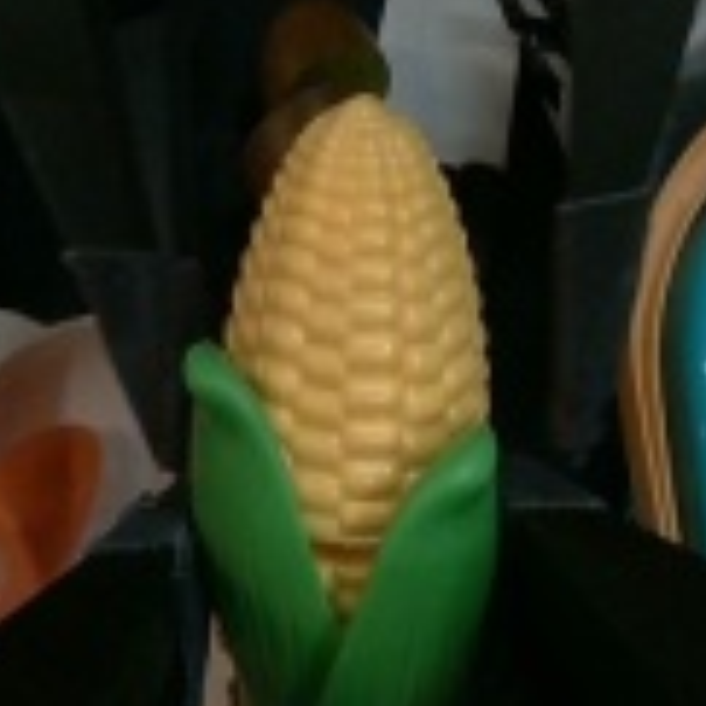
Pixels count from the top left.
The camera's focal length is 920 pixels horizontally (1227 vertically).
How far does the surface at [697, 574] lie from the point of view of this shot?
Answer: 9.9 centimeters
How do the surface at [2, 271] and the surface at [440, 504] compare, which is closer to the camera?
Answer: The surface at [440, 504]
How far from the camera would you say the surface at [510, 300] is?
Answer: 33.2 centimeters
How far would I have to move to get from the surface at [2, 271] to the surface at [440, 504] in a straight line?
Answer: 25.8 centimeters
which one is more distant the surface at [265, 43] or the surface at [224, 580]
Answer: The surface at [265, 43]
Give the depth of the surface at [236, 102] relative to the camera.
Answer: 34.2 centimeters
